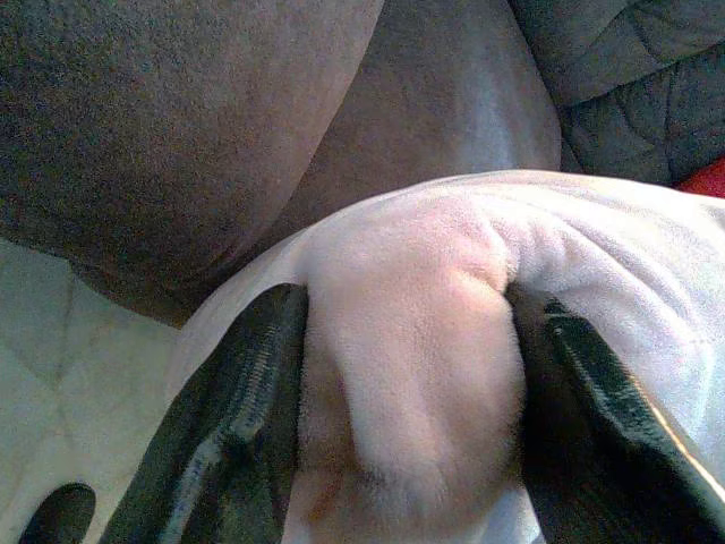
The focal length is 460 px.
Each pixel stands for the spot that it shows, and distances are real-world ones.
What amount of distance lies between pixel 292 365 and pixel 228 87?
104mm

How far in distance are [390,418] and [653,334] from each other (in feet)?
0.20

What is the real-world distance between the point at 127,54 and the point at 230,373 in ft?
0.31

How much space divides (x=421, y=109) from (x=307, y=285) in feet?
1.09

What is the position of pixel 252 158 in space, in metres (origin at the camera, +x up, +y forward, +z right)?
(0.044, 0.173, -0.044)

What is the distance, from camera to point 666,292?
3.82 inches

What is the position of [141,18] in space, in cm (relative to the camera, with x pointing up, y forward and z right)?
(6.3, 11.0, -5.6)

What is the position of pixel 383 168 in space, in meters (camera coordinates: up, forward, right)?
(0.083, 0.358, 0.013)

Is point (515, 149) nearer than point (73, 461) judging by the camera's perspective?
Yes

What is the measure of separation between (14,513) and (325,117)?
0.67m

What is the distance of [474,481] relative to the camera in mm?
72

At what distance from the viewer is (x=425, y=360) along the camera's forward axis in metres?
0.07

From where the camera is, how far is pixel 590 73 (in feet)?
2.17

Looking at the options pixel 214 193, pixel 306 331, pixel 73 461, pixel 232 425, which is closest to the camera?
pixel 232 425

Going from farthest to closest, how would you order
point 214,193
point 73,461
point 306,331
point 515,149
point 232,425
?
point 73,461 → point 515,149 → point 214,193 → point 306,331 → point 232,425

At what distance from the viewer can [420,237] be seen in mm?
87

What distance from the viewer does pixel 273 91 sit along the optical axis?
0.16m

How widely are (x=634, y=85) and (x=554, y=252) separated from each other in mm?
760

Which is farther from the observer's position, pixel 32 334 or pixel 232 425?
pixel 32 334

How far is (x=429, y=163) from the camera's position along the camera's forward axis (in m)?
0.40

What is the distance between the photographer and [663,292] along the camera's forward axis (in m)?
0.10

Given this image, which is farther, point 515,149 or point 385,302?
point 515,149

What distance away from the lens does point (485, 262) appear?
0.09 m
